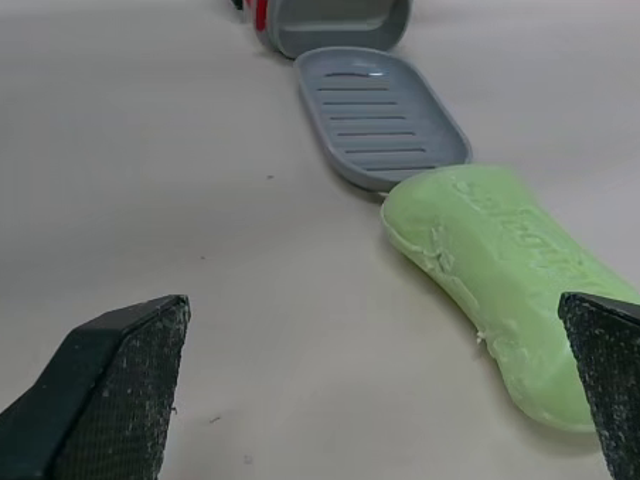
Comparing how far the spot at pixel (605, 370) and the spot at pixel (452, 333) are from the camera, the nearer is the spot at pixel (605, 370).
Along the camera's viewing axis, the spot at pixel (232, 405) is five inches out.
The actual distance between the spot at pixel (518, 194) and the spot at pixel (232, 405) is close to four inches.
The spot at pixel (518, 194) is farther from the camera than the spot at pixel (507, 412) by one inch.
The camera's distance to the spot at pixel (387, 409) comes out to five inches.
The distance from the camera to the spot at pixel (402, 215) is six inches.
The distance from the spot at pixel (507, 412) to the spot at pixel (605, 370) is two inches.
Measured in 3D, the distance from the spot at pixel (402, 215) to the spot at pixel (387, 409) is two inches.
